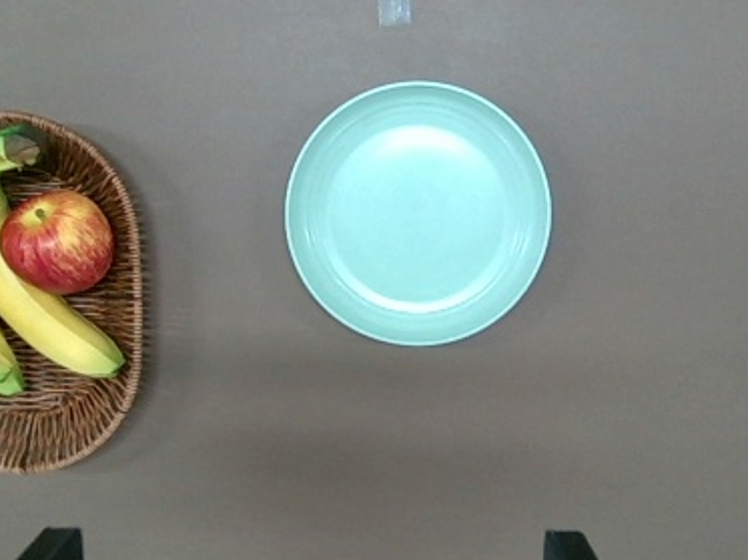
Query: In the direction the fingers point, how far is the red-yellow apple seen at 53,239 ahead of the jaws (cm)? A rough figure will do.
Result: 39 cm.
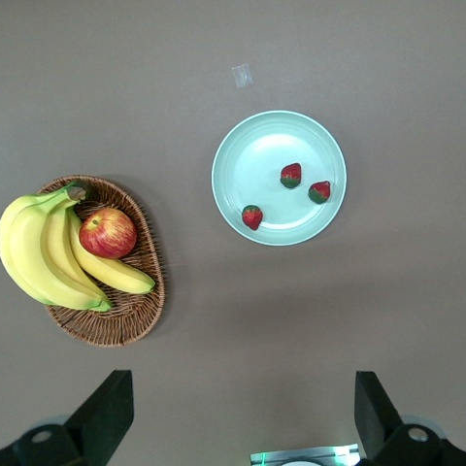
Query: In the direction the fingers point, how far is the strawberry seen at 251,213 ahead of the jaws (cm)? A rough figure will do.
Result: 40 cm.
